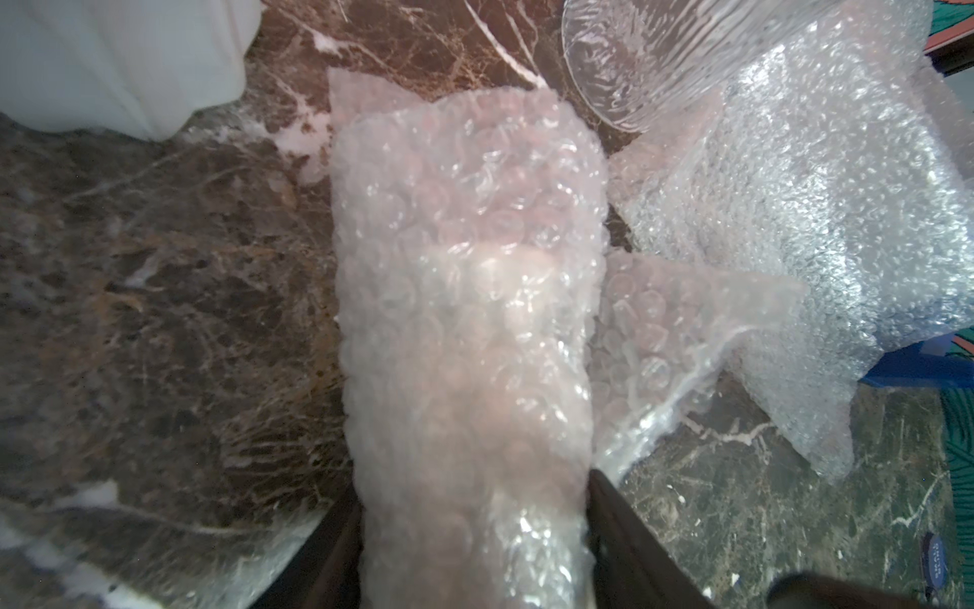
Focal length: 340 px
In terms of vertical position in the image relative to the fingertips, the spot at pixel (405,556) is further down.
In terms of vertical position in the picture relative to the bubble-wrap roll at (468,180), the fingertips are further down.
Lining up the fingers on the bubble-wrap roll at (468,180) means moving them 0 inches to the left and 3 inches up.
